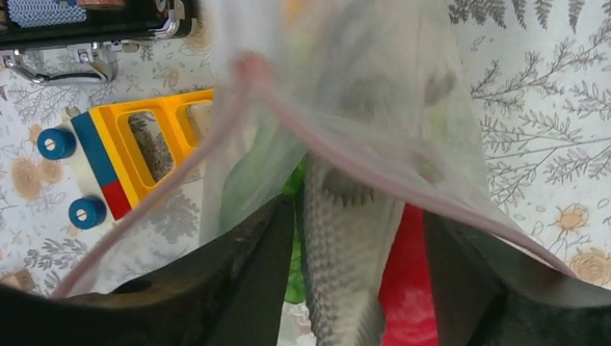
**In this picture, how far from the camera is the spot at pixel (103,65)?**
About 41.5 cm

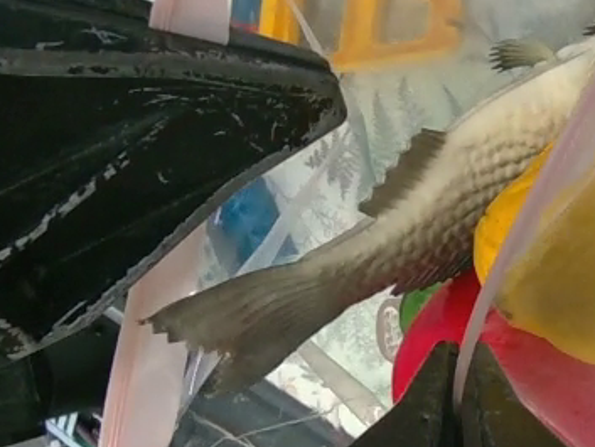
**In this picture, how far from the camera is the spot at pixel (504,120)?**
About 17.5 cm

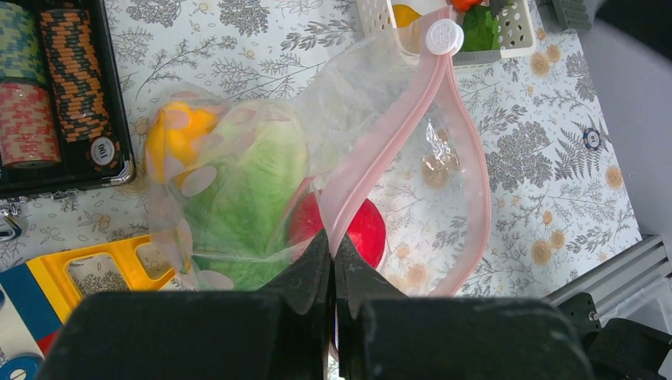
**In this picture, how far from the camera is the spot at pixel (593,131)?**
About 58.0 cm

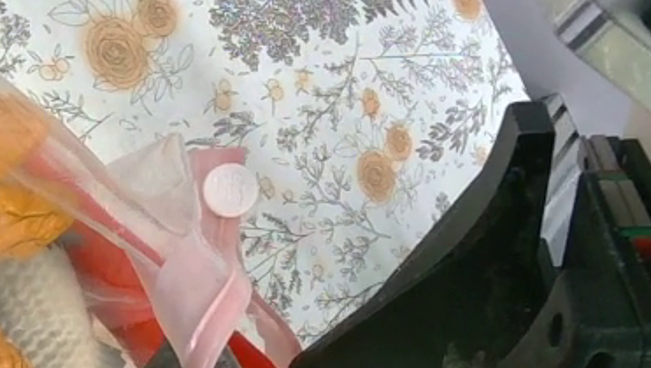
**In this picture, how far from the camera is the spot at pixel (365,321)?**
About 24.7 cm

